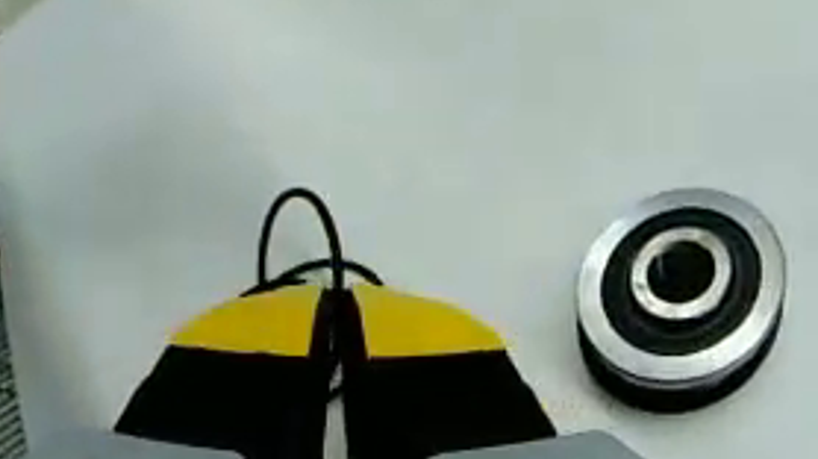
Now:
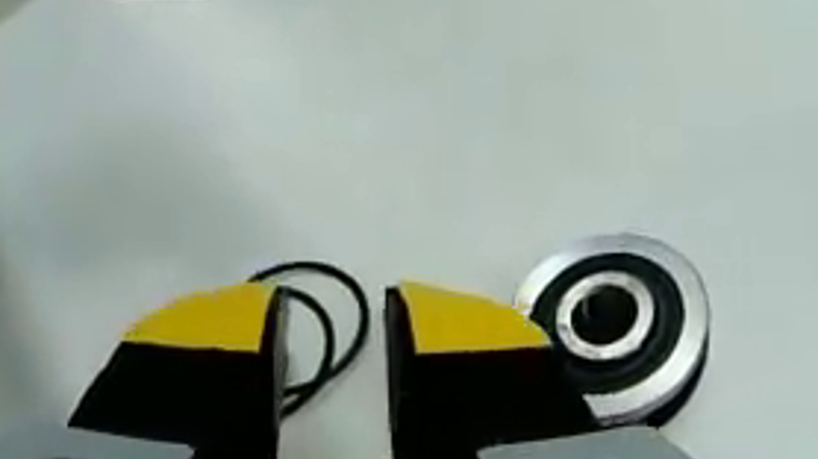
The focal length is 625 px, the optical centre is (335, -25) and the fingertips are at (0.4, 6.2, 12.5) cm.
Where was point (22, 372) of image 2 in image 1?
[56, 359]
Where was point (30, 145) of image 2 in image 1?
[58, 129]
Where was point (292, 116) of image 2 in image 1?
[323, 89]
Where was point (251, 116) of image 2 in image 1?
[280, 90]
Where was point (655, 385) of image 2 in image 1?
[732, 346]
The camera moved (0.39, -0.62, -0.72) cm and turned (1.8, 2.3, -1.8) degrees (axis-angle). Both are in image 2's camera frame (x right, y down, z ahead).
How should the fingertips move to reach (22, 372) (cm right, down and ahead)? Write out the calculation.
Same point in image 1: (56, 359)
Lens distortion: too large to triangulate
Estimated depth ≈ 16.3 cm
Right of the camera ≈ -10.7 cm
Down from the camera ≈ 13.6 cm
From the fingertips = (right, down, depth) - fingertips = (-10.7, 13.6, 16.3) - (0.4, 6.2, 12.5) = (-11.1, 7.4, 3.8) cm
If I closed now, would that point be between the fingertips? no
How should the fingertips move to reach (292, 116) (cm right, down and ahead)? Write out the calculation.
Same point in image 1: (323, 89)
Lens distortion: too large to triangulate
Estimated depth ≈ 22.9 cm
Right of the camera = (x - centre x) * depth / focal length = (292 - 335) * 22.9 / 625 = -1.6 cm
Down from the camera = (y - centre y) * depth / focal length = (116 - (-25)) * 22.9 / 625 = 5.2 cm
From the fingertips = (right, down, depth) - fingertips = (-1.6, 5.2, 22.9) - (0.4, 6.2, 12.5) = (-2.0, -1.0, 10.4) cm
If I closed now, would that point be between the fingertips? no
